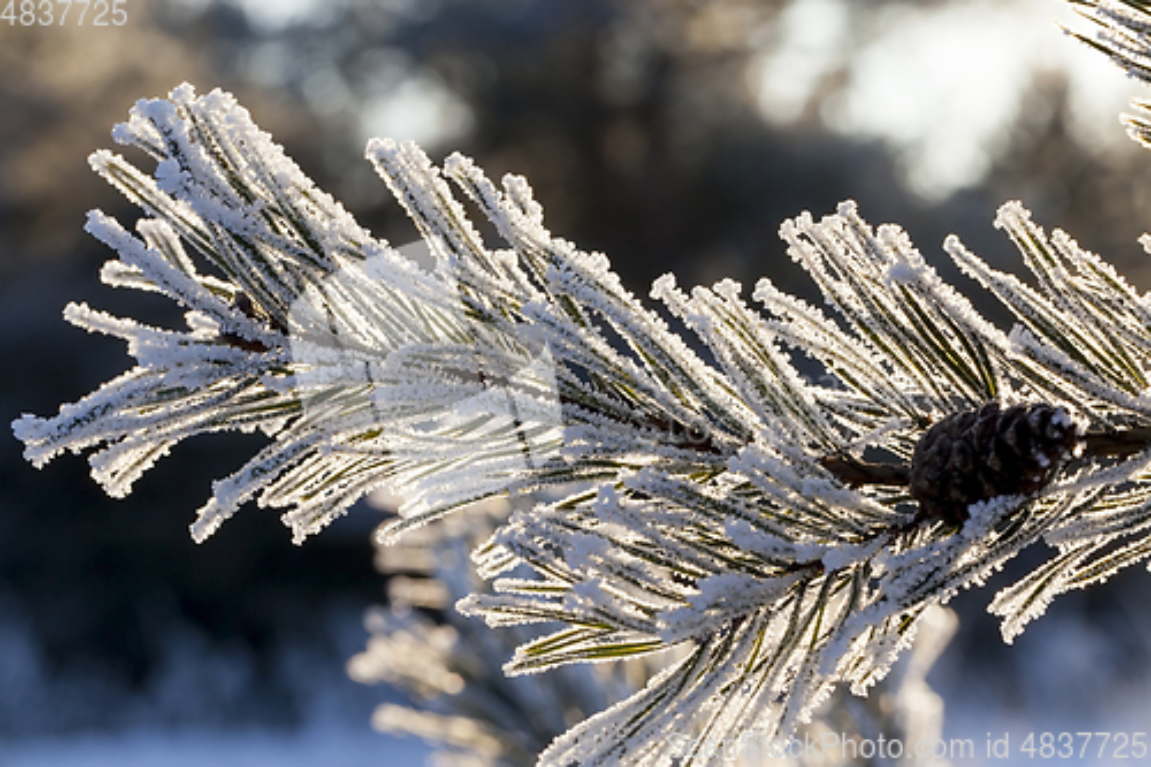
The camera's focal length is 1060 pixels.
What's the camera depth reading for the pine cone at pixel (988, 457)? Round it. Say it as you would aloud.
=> twenty-three centimetres
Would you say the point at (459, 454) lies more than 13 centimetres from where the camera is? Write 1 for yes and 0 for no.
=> 1
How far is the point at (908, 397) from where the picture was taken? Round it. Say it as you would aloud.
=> twenty-six centimetres
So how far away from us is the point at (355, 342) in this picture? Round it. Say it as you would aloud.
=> twenty-five centimetres
